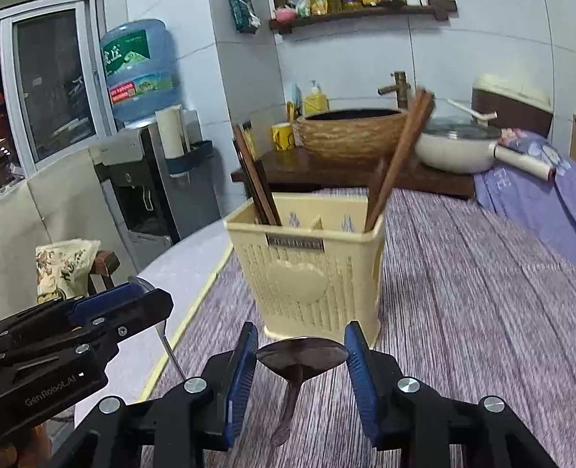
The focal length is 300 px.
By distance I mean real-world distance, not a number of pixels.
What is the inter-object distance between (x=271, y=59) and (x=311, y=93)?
0.243 meters

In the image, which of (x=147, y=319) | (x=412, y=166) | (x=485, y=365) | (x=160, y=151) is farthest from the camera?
(x=160, y=151)

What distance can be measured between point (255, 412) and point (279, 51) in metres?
1.358

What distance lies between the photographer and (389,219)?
54.2 centimetres

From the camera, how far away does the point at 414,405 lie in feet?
0.210

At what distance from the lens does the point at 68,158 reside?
35.15 inches

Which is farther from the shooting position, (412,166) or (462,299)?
(412,166)

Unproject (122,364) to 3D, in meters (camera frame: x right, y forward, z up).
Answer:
(-0.227, 0.325, -0.172)

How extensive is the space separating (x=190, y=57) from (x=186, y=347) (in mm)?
1027

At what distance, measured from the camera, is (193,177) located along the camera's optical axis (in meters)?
1.079

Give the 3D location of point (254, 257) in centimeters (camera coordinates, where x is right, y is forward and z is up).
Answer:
(-3.2, 27.9, -2.2)

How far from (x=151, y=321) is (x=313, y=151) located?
849mm

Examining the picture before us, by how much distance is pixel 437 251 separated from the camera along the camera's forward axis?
428 mm

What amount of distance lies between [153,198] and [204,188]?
22.7 cm

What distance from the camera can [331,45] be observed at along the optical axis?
105.2 cm

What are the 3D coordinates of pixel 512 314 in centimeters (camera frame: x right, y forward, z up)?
(28.1, 28.1, -9.7)

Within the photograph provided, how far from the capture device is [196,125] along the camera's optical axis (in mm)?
1060

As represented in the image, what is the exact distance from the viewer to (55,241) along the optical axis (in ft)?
2.865

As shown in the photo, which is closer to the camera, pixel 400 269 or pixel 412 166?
pixel 400 269

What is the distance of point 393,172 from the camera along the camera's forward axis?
0.225 metres

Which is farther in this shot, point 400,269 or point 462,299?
point 400,269

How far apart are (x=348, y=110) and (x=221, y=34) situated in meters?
0.569

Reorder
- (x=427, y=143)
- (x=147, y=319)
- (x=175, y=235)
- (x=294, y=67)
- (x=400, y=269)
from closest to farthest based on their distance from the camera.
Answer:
(x=147, y=319) → (x=400, y=269) → (x=427, y=143) → (x=175, y=235) → (x=294, y=67)
